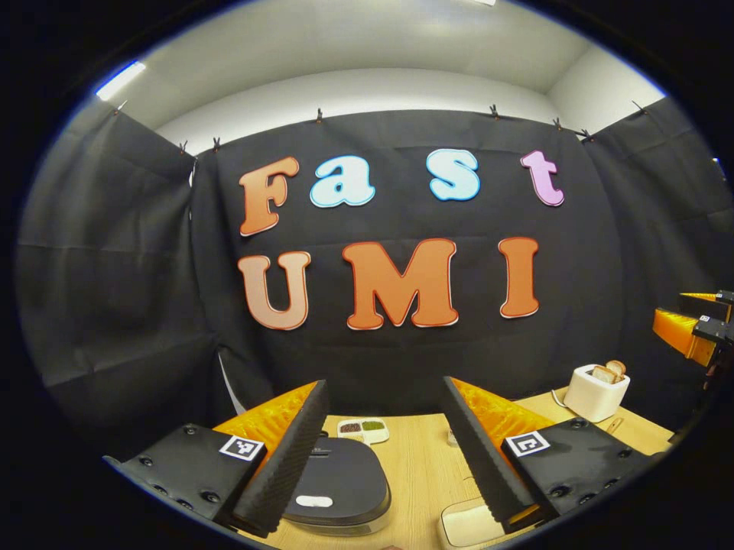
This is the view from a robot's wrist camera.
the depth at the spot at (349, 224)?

about 83 cm

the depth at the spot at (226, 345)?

about 94 cm

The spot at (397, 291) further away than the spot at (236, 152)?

nope

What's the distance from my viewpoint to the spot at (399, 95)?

about 88 cm

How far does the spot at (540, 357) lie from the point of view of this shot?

about 67 cm

